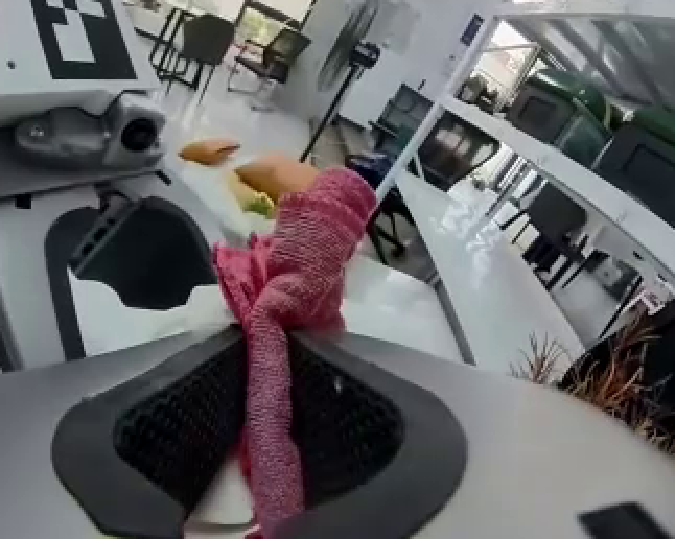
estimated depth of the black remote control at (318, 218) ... not in view
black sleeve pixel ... black sleeve not visible
can see the pink cloth ... yes
real distance the surface at (47, 182) to the surface at (170, 439) ... 3.7 in
